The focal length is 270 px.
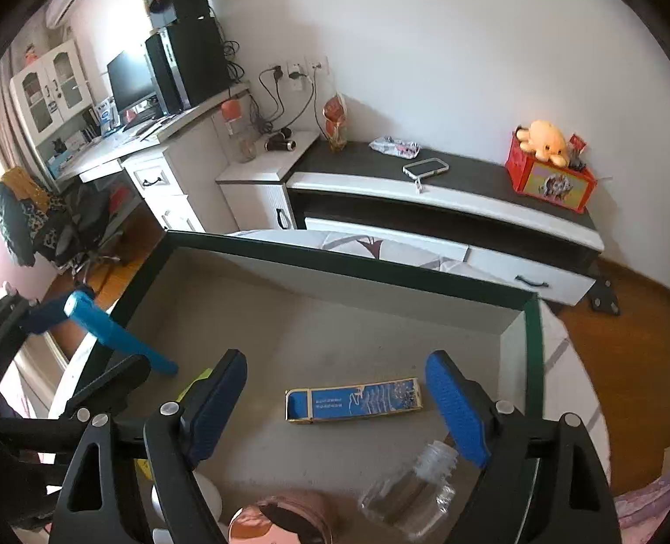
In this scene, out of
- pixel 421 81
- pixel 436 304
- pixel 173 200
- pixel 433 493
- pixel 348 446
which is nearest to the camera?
pixel 433 493

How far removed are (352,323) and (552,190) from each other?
3.116 feet

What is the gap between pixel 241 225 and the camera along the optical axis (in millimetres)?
1117

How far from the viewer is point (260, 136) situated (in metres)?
1.058

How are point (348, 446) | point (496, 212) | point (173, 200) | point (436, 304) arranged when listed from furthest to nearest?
point (173, 200), point (496, 212), point (436, 304), point (348, 446)

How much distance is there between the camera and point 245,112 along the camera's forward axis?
95.5 centimetres

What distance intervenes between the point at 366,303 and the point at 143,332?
0.588 ft

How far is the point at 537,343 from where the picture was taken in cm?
11.0

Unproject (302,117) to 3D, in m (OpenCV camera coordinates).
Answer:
(-0.139, -0.663, 1.016)

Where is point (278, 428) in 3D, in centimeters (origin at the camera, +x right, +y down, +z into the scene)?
(-3.5, 9.6, 14.4)

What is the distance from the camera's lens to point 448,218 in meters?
0.811

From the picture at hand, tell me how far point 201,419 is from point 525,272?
1.020 meters

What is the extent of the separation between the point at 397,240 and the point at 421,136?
0.457 metres

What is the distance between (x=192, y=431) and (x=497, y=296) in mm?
161

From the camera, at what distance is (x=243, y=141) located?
0.886 m

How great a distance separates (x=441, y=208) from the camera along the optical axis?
0.749 meters

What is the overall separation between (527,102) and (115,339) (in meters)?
1.183

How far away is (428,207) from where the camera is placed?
2.508ft

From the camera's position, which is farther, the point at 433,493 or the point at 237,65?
the point at 237,65

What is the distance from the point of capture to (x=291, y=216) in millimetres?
981

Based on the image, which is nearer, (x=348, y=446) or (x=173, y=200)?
(x=348, y=446)

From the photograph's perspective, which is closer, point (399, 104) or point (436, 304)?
point (436, 304)

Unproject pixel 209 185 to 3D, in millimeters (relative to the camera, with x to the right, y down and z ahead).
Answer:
(-473, -332, 906)
